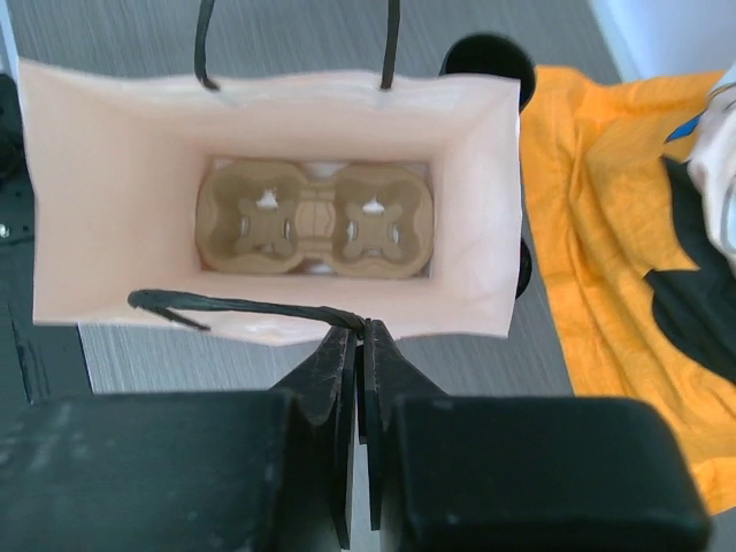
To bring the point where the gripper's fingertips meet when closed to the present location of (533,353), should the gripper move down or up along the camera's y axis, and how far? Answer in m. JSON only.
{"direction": "down", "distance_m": 0.070}

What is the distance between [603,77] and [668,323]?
1.116 ft

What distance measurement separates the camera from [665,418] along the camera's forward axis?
3.3cm

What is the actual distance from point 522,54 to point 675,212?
19.8 centimetres

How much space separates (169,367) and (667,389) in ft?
1.65

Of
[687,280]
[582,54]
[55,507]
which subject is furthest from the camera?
[582,54]

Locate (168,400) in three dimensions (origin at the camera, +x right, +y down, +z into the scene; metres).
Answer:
(-0.015, 0.010, 0.034)

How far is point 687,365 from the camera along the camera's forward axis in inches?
16.26

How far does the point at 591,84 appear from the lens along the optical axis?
0.56 metres

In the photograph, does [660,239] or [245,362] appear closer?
[660,239]

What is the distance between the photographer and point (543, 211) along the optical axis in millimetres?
526

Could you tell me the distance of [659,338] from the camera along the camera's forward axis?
42.1cm

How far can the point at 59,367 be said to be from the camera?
0.46 m

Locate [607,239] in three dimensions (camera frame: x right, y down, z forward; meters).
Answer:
(0.238, -0.036, 0.447)

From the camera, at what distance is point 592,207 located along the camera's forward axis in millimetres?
464

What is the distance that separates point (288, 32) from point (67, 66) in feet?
0.85

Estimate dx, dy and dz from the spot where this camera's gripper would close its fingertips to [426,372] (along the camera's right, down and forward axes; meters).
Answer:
(0.064, 0.087, 0.342)

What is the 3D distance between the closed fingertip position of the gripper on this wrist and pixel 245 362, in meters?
0.36

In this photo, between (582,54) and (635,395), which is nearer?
(635,395)

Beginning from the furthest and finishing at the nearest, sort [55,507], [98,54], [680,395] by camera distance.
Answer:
1. [98,54]
2. [680,395]
3. [55,507]

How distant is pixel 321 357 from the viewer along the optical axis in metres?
0.10

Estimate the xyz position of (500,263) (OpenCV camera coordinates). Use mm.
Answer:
(66, -6, 226)

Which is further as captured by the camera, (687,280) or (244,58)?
(244,58)

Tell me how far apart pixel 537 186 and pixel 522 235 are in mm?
61

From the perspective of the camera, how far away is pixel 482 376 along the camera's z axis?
1.622 feet

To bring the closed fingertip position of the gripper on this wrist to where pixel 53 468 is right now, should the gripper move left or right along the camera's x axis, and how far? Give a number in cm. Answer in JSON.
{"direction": "left", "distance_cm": 1.9}

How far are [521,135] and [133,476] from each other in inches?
22.98
